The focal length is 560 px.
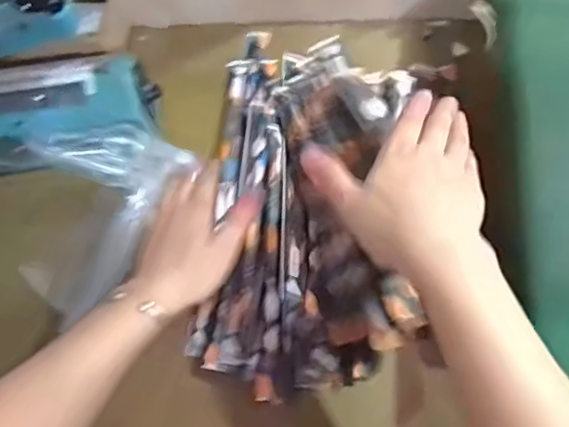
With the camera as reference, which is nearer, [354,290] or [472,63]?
[354,290]

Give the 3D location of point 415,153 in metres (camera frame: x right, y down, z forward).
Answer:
(0.088, -0.040, 0.380)

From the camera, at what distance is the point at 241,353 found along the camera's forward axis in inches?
18.38

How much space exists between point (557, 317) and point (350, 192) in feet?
1.12

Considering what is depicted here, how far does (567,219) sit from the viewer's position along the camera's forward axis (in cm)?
59.0

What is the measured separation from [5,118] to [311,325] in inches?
12.51

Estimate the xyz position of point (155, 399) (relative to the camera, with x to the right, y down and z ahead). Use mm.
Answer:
(-111, 160, 485)

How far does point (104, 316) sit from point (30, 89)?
0.701 feet

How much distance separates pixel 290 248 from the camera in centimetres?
48.4

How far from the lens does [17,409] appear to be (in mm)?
352

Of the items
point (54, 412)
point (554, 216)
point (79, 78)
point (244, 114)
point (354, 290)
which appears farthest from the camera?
point (554, 216)

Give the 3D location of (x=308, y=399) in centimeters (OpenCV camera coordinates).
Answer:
(2.0, 15.7, 47.5)

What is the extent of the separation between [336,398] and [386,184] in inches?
8.34

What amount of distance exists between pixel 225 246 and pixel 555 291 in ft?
1.19

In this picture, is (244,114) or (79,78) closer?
(79,78)

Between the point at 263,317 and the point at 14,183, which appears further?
the point at 14,183

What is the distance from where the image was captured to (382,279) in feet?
1.44

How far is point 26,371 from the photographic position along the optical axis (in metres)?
0.37

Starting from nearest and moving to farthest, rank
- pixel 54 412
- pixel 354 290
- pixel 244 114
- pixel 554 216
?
pixel 54 412 → pixel 354 290 → pixel 244 114 → pixel 554 216

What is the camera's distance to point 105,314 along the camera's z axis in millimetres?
407

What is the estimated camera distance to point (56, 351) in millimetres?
385

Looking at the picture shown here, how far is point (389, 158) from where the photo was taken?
37.3 cm
